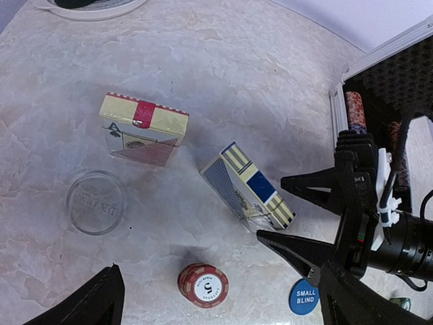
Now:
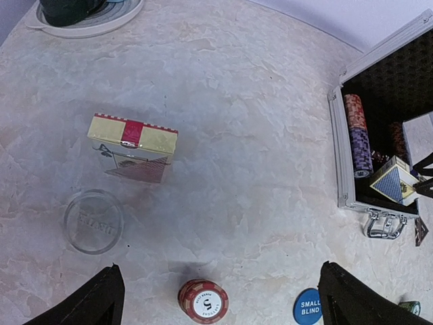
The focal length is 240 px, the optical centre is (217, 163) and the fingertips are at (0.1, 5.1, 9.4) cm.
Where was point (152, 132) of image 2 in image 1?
[164, 113]
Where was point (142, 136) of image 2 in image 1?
[154, 116]
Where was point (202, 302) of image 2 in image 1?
[203, 286]
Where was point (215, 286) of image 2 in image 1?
[216, 269]
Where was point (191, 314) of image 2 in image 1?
[192, 297]
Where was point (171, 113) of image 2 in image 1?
[177, 99]
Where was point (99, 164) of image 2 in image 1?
[105, 144]
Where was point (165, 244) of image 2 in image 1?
[167, 227]
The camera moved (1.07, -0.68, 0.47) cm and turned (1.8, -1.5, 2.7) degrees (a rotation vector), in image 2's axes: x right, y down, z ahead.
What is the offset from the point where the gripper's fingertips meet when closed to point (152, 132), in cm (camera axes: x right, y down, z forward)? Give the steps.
Match in image 1: (164, 113)
Lens distortion: small
With the camera's turn undone = (164, 113) rotated by (-1.8, 1.5, -2.7) degrees = (169, 123)
Parallax in x = 169 - 152 = 17 px
Pixels from centre = 169 - 217 = -48 px
Depth = (focal length * move right - pixels from centre * move ahead) / parallax = (240 * 1.07 - (-48) * 0.47) / 17 = (256.8 - (-22.56)) / 17 = 279.36 / 17 = 16.4 cm
Right of the camera = (x - centre x) * depth / focal length = (152 - 217) * 16.4 / 240 = -4.4 cm
Down from the camera = (y - centre y) * depth / focal length = (132 - 163) * 16.4 / 240 = -2.1 cm
From the fingertips = (right, down, depth) - fingertips = (-4.4, -2.1, 16.4) - (0.1, 5.1, 9.4) = (-4.5, -7.2, 7.0) cm
Would closing now pinch that exact spot? no
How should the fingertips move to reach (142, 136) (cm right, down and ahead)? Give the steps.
Match in image 1: (154, 116)
Lens distortion: small
With the camera's turn undone = (154, 116) rotated by (-1.8, 1.5, -2.7) degrees = (159, 127)
Parallax in x = 159 - 142 = 17 px
Pixels from centre = 159 - 217 = -58 px
Depth = (focal length * move right - pixels from centre * move ahead) / parallax = (240 * 1.07 - (-58) * 0.47) / 17 = (256.8 - (-27.26)) / 17 = 284.06 / 17 = 16.7 cm
Right of the camera ~ -5.4 cm
Down from the camera ~ -1.9 cm
From the fingertips = (right, down, depth) - fingertips = (-5.4, -1.9, 16.7) - (0.1, 5.1, 9.4) = (-5.5, -7.0, 7.3) cm
Would closing now pinch that exact spot? no
